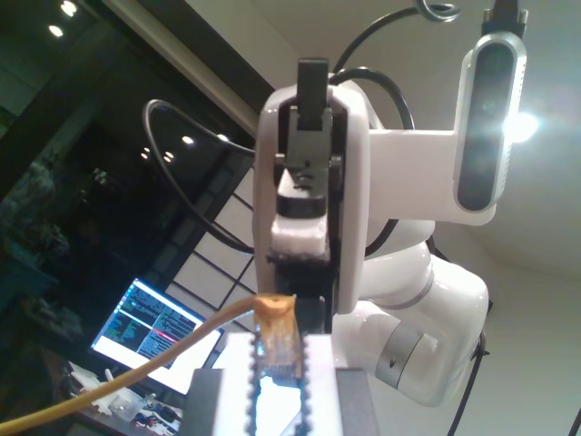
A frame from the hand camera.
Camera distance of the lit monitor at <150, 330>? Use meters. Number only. 1.974
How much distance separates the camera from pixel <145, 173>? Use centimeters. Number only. 251.7
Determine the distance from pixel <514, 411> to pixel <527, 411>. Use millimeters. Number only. 75
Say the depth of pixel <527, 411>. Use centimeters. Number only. 291.6
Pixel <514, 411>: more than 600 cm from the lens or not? No
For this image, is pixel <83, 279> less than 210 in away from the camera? Yes
